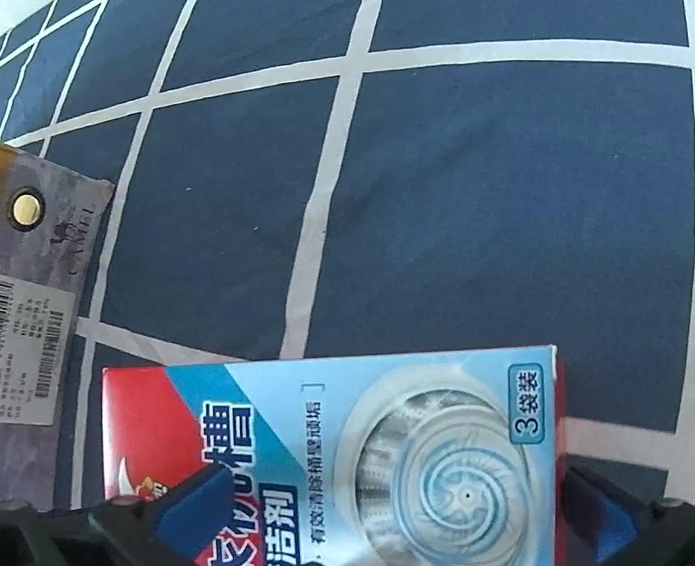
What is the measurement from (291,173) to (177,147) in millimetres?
91

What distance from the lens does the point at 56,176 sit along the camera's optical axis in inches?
10.86

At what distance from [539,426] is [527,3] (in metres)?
0.18

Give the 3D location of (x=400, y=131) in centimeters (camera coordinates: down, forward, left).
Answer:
(-6.2, 20.6, -2.0)

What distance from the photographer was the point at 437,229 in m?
0.19

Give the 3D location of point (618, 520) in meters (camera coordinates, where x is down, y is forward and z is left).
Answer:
(0.045, 0.082, -0.052)

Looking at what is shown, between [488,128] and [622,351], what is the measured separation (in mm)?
95

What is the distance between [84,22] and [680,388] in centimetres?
54.8

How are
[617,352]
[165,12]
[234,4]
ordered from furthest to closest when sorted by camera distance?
1. [165,12]
2. [234,4]
3. [617,352]

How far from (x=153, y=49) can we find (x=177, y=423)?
294mm

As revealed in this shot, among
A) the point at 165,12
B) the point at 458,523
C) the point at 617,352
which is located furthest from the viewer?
the point at 165,12

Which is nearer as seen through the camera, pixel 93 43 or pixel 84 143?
pixel 84 143

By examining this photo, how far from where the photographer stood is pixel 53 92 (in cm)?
41.1

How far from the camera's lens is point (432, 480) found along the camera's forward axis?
111 millimetres

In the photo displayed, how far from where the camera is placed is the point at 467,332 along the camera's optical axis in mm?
174

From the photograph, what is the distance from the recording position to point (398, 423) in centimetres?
11.5

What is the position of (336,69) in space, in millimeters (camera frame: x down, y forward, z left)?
(-101, 231, 7)

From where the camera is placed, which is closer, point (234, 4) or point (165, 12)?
point (234, 4)

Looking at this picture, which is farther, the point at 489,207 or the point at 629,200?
the point at 489,207

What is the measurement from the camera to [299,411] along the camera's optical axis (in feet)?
0.40

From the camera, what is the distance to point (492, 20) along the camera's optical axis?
0.647 ft

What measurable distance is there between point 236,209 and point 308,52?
87 mm

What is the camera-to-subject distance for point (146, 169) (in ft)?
0.95
